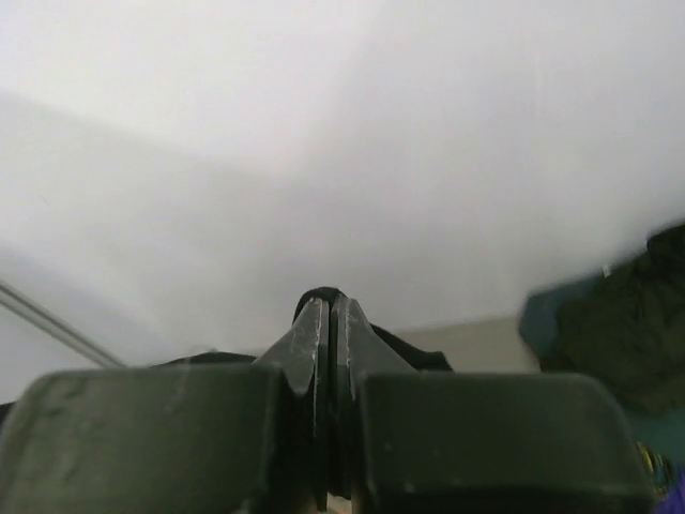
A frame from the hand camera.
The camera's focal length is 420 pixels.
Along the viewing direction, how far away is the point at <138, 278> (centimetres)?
74.2 cm
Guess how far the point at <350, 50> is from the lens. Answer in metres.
0.427 m
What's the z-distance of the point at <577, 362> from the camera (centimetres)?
55.2 cm
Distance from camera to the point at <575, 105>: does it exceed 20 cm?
yes
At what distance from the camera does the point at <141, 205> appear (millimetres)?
608 mm
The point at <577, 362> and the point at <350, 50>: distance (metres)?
0.481 m
